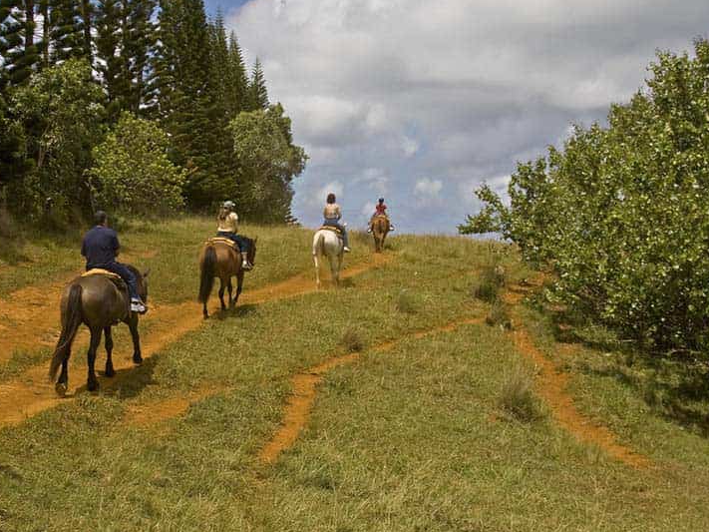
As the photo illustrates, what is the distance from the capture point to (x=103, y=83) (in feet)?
130

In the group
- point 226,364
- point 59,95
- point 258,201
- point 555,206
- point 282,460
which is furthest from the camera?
point 258,201

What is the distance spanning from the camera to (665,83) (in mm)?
20998

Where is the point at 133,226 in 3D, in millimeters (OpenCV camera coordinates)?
(-9842, -1767, 28947)

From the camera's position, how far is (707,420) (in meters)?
14.8

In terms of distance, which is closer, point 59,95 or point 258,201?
point 59,95

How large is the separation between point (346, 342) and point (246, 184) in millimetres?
45145

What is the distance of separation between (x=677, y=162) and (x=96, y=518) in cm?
1540

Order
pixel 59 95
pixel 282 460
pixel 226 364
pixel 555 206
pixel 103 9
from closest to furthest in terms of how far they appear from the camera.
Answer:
1. pixel 282 460
2. pixel 226 364
3. pixel 555 206
4. pixel 59 95
5. pixel 103 9

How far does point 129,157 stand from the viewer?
1202 inches

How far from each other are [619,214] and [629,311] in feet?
7.77

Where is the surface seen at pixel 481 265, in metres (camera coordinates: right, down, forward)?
(4.97, -0.05, 27.12)

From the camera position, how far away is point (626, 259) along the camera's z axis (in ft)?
52.7

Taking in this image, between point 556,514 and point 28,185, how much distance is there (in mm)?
23692

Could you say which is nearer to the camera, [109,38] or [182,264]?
[182,264]

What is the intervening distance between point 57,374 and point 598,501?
9.08m

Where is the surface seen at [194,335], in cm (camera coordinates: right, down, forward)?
(-372, 162, 1527)

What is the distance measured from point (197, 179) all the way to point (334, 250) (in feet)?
92.7

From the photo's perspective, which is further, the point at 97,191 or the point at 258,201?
the point at 258,201

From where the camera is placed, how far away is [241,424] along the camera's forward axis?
10.9 meters

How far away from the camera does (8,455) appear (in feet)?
27.8

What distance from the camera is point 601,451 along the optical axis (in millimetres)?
12638

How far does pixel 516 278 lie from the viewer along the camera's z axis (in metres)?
26.1
